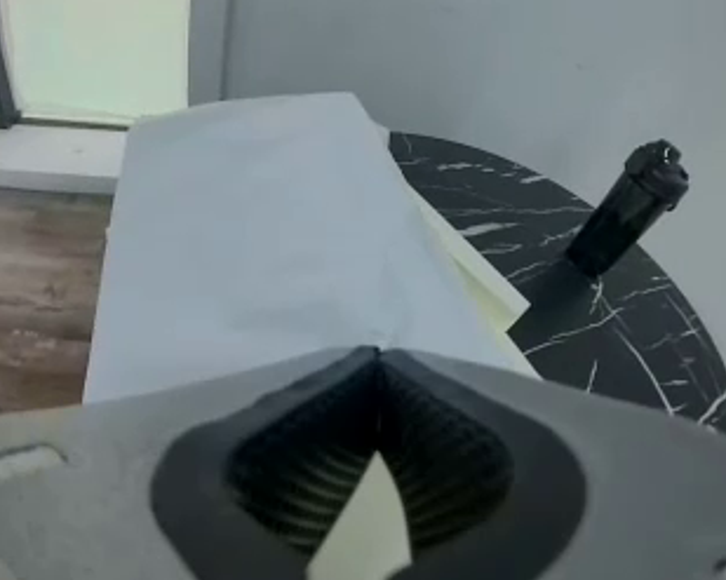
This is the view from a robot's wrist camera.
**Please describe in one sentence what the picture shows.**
The picture shows a gripper in front of a round, black, marble-patterned table that holds large pale sheets and a dark cylindrical bottle-like object.

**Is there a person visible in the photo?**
No, there is no person visible in the photo.

**Which is further into the scene, the surface at [605, 57] or the surface at [644, 306]?**
surface at [605, 57]

**The surface at [346, 24] or the surface at [623, 153], farther from camera?**
surface at [346, 24]

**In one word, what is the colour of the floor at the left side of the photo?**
Brown

**Which is the closer of the two, the surface at [85, 5] or the spot near [475, 271]?**
spot near [475, 271]

**How far away from the viewer does the surface at [175, 8] sit in meters? Leave out the unit.**
0.955

